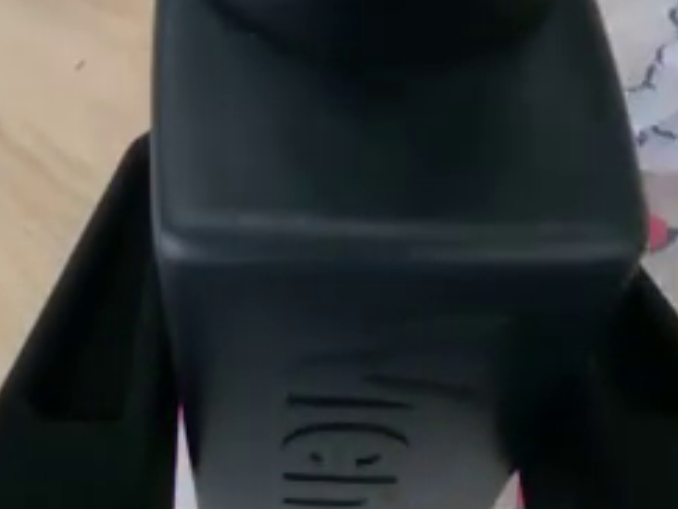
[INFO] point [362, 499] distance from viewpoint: 11 cm
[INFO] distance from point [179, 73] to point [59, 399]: 3 cm
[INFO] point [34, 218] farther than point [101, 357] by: 37 cm
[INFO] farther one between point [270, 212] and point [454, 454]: Point [454, 454]
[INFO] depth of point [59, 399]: 8 cm
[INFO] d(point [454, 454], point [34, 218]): 40 cm
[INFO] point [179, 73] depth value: 7 cm
